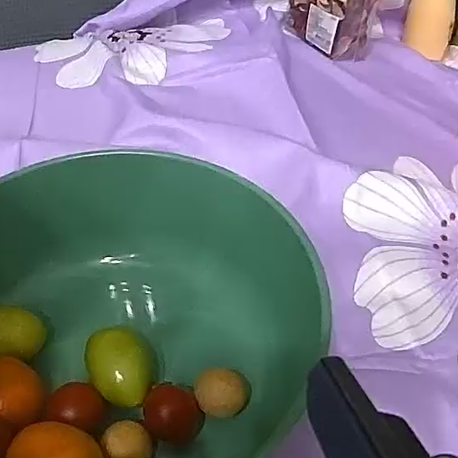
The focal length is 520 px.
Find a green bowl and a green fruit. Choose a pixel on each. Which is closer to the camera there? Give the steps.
Green bowl: at (164, 244), depth ≈ 30.6 cm
Green fruit: at (118, 357), depth ≈ 24.5 cm
Comparison: 24.5 < 30.6
Answer: green fruit
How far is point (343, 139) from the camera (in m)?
0.431
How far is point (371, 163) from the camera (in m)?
0.410
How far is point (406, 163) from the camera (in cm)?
41.4
